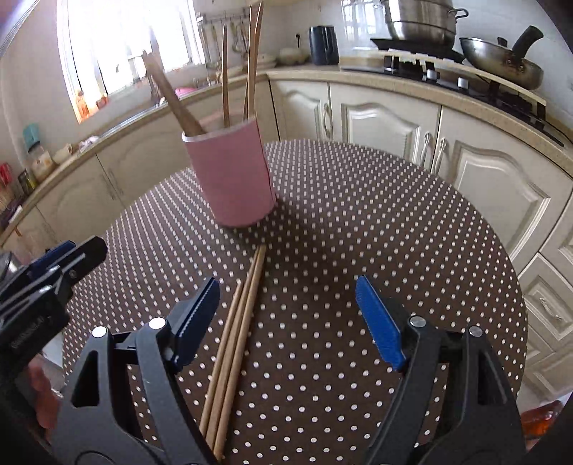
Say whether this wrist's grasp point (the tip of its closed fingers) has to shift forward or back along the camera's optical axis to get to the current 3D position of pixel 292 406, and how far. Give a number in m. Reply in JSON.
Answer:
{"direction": "back", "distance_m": 0.019}

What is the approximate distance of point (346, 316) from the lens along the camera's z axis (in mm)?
157

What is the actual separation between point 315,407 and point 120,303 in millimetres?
226

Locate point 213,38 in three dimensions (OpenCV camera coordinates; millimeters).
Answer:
(-507, -1238, 1060)

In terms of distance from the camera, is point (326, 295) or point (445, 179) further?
point (445, 179)

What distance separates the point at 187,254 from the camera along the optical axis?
0.759 feet

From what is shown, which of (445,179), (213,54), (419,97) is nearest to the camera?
(419,97)

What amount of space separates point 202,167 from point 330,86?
67.3cm

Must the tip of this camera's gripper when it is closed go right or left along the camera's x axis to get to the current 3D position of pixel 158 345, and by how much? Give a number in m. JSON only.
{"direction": "left", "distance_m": 0.046}

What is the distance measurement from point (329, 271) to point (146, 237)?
0.244 m

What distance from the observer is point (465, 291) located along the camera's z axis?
144 millimetres

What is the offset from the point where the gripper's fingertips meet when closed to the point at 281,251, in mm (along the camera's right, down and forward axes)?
(-8, -5, 86)

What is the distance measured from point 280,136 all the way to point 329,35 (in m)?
0.628

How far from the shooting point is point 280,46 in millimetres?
1314

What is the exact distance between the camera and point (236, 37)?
1128 mm

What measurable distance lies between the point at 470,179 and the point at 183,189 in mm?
659

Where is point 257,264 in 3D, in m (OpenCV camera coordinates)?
(-0.029, 0.041, 0.200)

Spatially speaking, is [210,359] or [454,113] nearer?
[210,359]

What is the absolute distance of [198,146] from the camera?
0.601 ft

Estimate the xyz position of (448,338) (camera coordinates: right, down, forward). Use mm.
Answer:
(64, 47, 61)

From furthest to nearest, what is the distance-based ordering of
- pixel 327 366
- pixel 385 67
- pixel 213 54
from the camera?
pixel 213 54, pixel 385 67, pixel 327 366

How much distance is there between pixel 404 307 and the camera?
151mm

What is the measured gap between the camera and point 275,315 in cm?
16.6

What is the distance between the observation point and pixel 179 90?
0.949 metres

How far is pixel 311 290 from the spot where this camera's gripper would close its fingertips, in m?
0.058

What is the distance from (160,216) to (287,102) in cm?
85.8

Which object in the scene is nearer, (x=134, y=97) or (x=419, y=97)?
(x=419, y=97)
